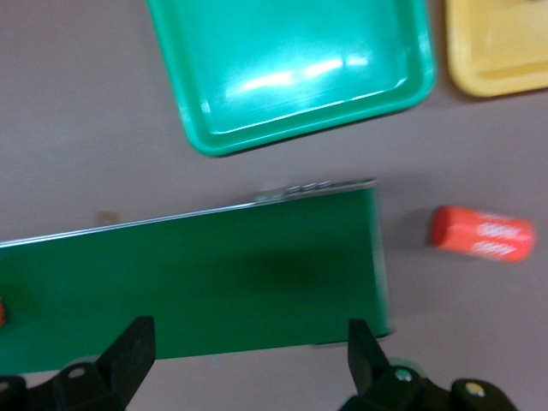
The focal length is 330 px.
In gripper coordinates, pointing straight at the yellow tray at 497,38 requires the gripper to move up.
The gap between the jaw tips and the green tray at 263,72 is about 27.2 cm.
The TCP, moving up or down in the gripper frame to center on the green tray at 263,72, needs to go 17.9 cm up.
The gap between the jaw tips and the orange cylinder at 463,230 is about 26.0 cm.
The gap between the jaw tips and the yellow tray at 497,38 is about 35.6 cm.
